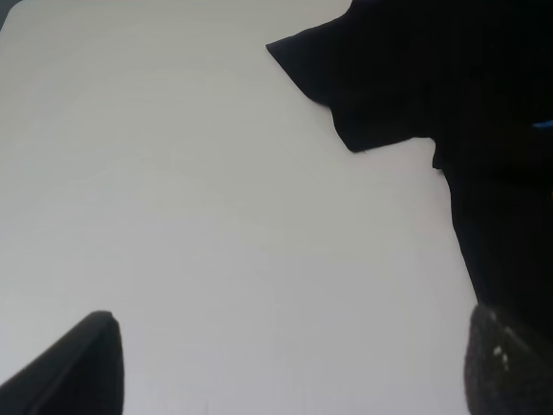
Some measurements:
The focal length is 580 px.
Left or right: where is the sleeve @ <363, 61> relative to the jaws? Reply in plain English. That's right.
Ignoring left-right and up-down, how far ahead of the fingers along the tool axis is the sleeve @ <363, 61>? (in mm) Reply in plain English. 436 mm in the pointing direction.
